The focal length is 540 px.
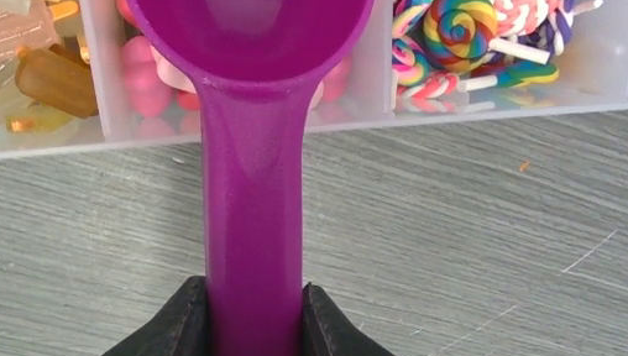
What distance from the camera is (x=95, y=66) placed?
129 millimetres

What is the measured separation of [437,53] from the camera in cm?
18.4

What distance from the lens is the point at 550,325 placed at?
0.811ft

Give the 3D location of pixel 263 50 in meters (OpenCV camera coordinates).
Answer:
(-0.012, -0.029, 0.123)

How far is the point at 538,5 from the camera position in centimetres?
17.6

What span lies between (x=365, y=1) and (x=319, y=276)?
0.126 metres

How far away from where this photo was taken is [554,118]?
0.718ft

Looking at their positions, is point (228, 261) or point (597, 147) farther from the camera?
point (597, 147)

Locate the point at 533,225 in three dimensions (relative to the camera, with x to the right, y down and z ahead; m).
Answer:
(0.091, 0.020, 0.231)

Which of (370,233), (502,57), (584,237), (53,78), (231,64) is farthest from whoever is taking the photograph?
(584,237)

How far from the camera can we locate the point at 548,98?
0.556ft

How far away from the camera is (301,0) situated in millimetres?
128

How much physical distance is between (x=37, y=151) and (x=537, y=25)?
15.3cm

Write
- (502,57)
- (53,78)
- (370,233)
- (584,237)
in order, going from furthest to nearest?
1. (584,237)
2. (370,233)
3. (502,57)
4. (53,78)

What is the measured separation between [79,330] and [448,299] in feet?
0.507

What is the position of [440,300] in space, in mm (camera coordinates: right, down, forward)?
(54, 53, 232)

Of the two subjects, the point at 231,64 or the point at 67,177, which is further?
the point at 67,177

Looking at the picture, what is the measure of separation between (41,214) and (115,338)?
0.191 ft

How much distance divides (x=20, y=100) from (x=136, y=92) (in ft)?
0.110

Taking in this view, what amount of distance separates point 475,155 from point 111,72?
14.0 cm

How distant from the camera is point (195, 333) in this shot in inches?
4.07

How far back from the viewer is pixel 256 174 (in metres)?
0.119

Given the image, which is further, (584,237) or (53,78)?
(584,237)
